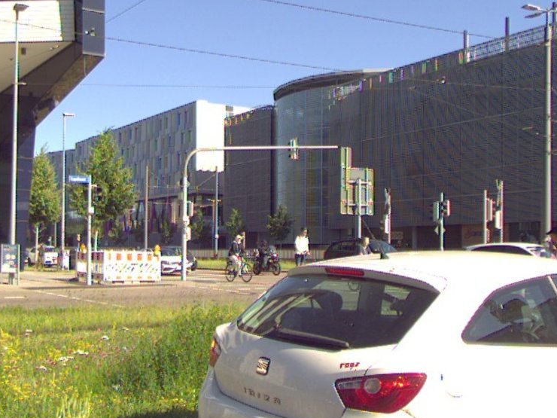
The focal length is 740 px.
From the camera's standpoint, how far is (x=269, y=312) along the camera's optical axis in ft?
12.5

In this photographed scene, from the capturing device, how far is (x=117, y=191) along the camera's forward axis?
121 ft

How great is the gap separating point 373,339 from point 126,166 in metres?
35.4

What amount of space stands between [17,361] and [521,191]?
259 feet

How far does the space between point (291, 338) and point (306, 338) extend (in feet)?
0.28

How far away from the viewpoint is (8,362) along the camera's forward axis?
677cm

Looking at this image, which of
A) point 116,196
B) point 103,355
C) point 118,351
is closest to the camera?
point 118,351

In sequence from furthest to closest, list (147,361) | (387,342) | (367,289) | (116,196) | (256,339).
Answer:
1. (116,196)
2. (147,361)
3. (367,289)
4. (256,339)
5. (387,342)

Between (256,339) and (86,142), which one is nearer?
(256,339)

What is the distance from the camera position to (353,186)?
123 feet

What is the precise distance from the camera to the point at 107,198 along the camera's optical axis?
37.2m

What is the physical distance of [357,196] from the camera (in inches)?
1496

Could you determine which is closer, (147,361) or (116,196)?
(147,361)

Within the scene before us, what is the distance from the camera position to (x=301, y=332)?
3545mm

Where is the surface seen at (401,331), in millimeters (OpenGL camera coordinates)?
(537, -526, -3402)

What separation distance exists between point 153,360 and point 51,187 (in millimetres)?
41841

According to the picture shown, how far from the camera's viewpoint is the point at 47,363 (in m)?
7.07

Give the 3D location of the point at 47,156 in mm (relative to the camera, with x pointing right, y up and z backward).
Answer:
(-14683, 3237, -45696)

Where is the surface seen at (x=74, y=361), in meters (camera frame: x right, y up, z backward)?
(-2.08, -1.51, -7.35)

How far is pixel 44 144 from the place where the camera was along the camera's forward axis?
45.5m

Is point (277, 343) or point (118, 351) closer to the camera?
point (277, 343)

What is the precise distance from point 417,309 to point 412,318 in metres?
0.09

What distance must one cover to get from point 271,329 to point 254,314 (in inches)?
14.0
